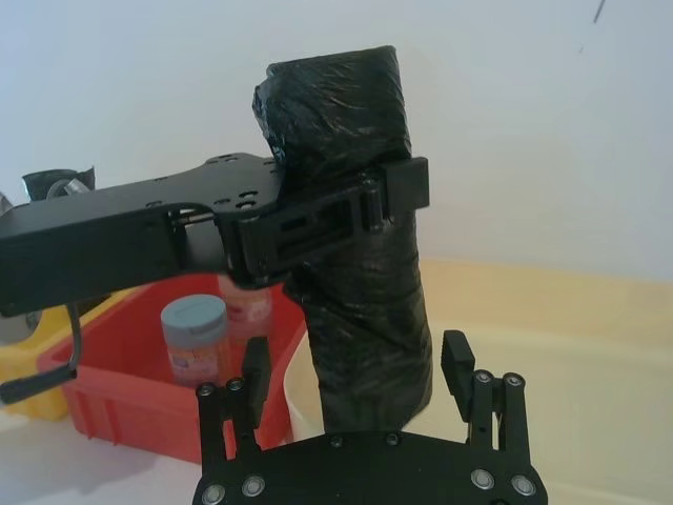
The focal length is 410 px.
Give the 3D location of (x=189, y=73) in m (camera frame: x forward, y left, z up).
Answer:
(0.501, 0.181, 0.219)

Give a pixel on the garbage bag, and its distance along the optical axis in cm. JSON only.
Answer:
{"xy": [368, 305], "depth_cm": 15.2}

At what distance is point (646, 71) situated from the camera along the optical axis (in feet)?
1.223

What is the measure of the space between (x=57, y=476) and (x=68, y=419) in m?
0.050

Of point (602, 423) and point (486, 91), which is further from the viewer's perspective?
point (486, 91)

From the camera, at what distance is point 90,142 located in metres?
0.573

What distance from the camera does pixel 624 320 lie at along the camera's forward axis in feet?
1.330

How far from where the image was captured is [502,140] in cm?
43.8

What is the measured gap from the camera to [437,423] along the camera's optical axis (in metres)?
0.326

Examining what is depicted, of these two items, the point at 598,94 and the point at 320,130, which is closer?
the point at 320,130

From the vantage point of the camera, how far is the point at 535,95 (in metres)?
0.409

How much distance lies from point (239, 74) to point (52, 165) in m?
0.356

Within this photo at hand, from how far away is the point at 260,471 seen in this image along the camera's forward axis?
0.103 m

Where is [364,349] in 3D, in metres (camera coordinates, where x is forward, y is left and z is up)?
(0.159, -0.010, -0.037)

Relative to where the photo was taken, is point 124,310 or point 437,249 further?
point 437,249

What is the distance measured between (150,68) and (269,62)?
0.155 m

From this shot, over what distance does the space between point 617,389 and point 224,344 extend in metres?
0.337

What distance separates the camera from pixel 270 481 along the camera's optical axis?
0.332ft
